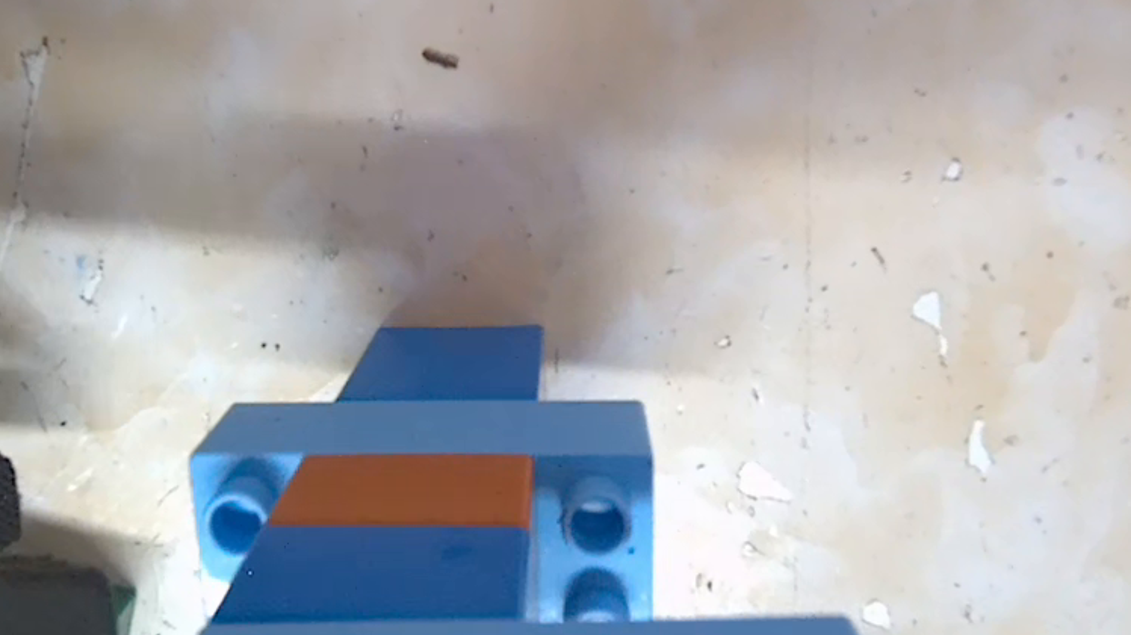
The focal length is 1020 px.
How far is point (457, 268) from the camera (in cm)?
19.0
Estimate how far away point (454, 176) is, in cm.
18.5
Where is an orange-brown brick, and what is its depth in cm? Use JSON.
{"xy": [343, 490], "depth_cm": 12.7}
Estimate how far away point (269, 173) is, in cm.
18.7
